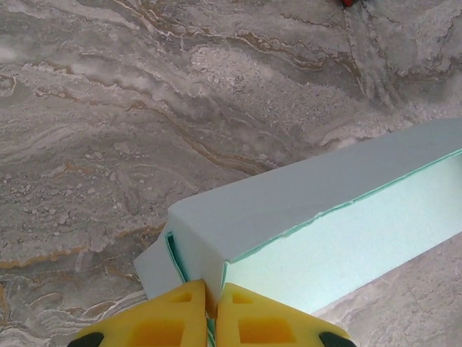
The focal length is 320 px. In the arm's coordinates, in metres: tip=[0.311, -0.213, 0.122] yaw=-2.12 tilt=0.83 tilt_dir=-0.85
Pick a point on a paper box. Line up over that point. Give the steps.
Paper box: pixel (329, 234)
Where the gripper would land: (155, 298)
Gap right in the picture ≈ 0.041 m
Gap up in the picture ≈ 0.021 m
Picture right, in the arm's axes = (cos(yaw), sin(yaw)) = (cos(-2.12), sin(-2.12)) = (-0.522, -0.853)
Picture up, in the arm's axes = (-sin(yaw), cos(yaw)) = (0.853, -0.522)
Move = gap right × picture right + gap up × picture up = 0.041 × (-0.522, -0.853) + 0.021 × (0.853, -0.522) = (-0.003, -0.046) m
Target = tip + move = (0.311, -0.213) + (-0.003, -0.046) = (0.308, -0.259) m
Distance to move = √((-0.003)² + (-0.046)²) = 0.046 m
Lined up to begin with (within 0.02 m)? 0.046 ≥ 0.02, so no
